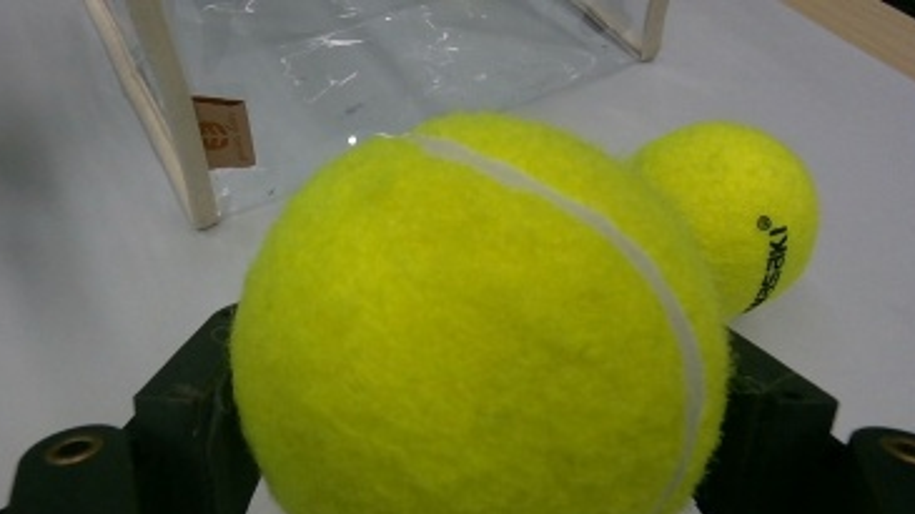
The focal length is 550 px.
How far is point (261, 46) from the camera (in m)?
0.294
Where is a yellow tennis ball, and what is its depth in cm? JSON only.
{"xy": [733, 179], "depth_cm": 15.5}
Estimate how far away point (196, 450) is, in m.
0.067
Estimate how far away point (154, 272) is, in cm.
21.5
